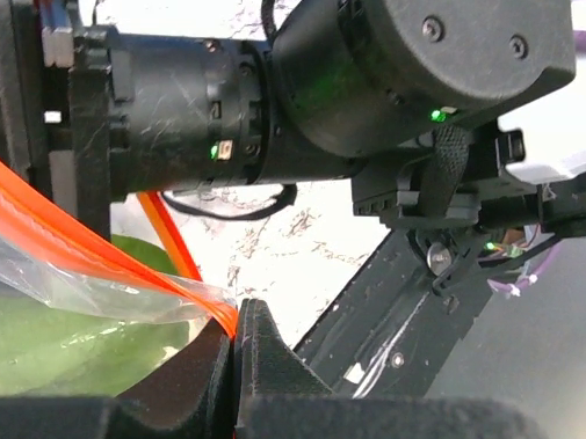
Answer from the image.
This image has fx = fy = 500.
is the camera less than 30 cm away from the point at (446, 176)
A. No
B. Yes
B.
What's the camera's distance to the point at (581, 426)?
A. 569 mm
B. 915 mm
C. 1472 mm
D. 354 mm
A.
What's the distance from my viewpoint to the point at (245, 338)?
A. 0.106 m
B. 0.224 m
A.
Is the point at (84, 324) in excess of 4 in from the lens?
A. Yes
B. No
A.
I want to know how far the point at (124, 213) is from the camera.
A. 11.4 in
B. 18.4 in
A.
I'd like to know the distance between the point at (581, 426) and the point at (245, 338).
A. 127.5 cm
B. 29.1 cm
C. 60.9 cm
C.
